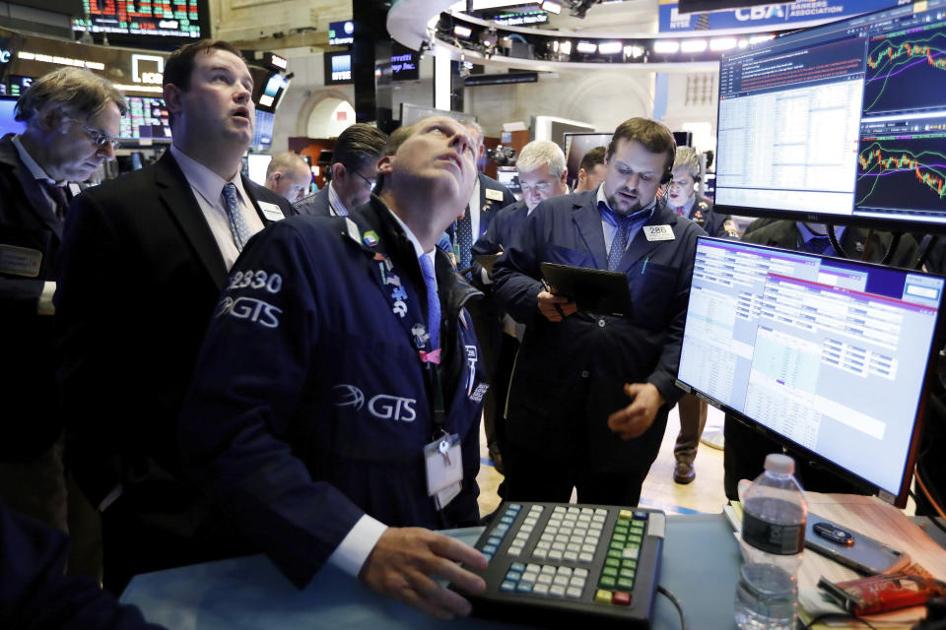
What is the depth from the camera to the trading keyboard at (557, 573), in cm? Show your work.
Opposite edges: (474, 544), (663, 544)
Physical span across the line of sight ≈ 28.1 cm
Apparent span = 663 − 474 = 189 px
Focal length ≈ 630 px
Distance from the camera = focal length × physical span ÷ apparent span = 630 × 28.1 ÷ 189 = 93.7 cm
